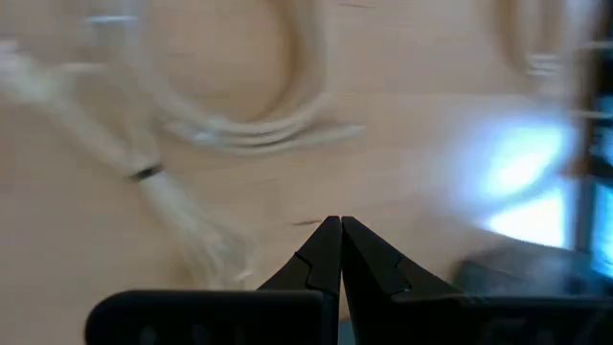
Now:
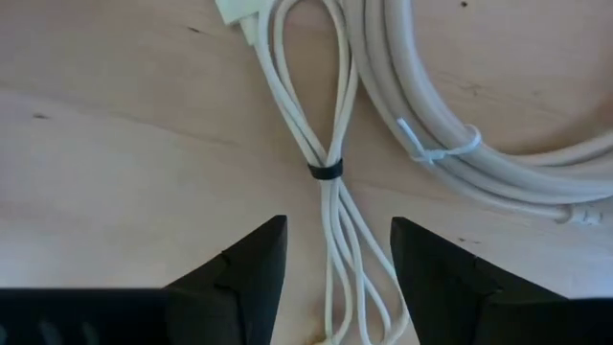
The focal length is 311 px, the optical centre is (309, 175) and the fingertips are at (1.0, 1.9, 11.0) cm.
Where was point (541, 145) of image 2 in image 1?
[268, 109]
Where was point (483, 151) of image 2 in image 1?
[233, 124]
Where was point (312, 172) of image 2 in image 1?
[133, 179]
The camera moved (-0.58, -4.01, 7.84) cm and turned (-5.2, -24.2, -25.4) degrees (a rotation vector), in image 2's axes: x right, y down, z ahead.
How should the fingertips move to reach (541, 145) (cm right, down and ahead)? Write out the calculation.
In image 1: (268, 109)
Lens distortion: small
With the camera's turn undone = (268, 109) rotated by (5.2, 24.2, 25.4) degrees = (441, 93)
Parallax in x = 441 - 541 = -100 px
Pixels from centre = 441 - 309 = 132 px
Depth = (focal length * move right - pixels from centre * move ahead) / parallax = (311 * (-0.58) - 132 * 7.84) / (-100) = (-180.38 - 1034.88) / (-100) = -1215.26 / (-100) = 12.2 cm
Right of the camera ~ 9.3 cm
Down from the camera ~ -1.2 cm
Offset = (right, down, depth) - fingertips = (9.3, -1.2, 12.2) - (1.0, 1.9, 11.0) = (8.3, -3.1, 1.2) cm
Is that point where the fingertips would close? no
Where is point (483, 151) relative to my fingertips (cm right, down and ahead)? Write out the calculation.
In image 1: (233, 124)
Lens distortion: small
With the camera's turn undone = (233, 124) rotated by (5.2, 24.2, 25.4) degrees = (399, 96)
Parallax in x = 399 - 483 = -84 px
Pixels from centre = 399 - 309 = 90 px
Depth = (focal length * move right - pixels from centre * move ahead) / parallax = (311 * (-0.58) - 90 * 7.84) / (-84) = (-180.38 - 705.6) / (-84) = -885.98 / (-84) = 10.5 cm
Right of the camera = (x - centre x) * depth / focal length = (483 - 309) * 10.5 / 311 = 5.9 cm
Down from the camera = (y - centre y) * depth / focal length = (151 - 175) * 10.5 / 311 = -0.8 cm
Offset = (right, down, depth) - fingertips = (5.9, -0.8, 10.5) - (1.0, 1.9, 11.0) = (4.9, -2.7, -0.5) cm
Is that point where the fingertips would close? no
